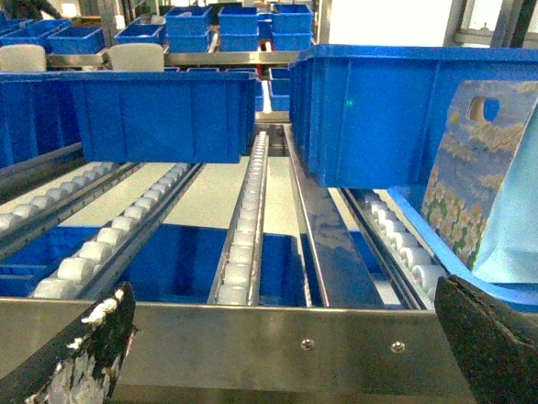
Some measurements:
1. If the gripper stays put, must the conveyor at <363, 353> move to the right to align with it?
No.
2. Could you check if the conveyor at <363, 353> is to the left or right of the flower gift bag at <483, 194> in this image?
Left.
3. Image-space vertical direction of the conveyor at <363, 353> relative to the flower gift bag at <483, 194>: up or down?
Down.
